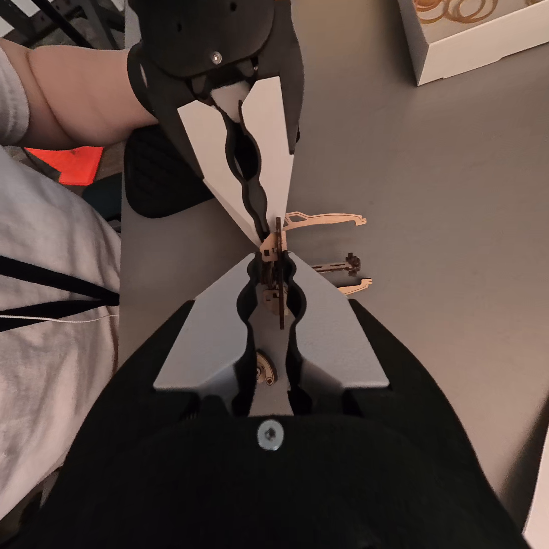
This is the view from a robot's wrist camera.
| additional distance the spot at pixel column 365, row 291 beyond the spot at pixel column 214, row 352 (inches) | 4.4 |
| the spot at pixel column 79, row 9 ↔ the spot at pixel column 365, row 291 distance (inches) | 64.7 |
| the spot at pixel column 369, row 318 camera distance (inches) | 3.4 |
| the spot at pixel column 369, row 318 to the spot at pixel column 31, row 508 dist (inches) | 78.4 |
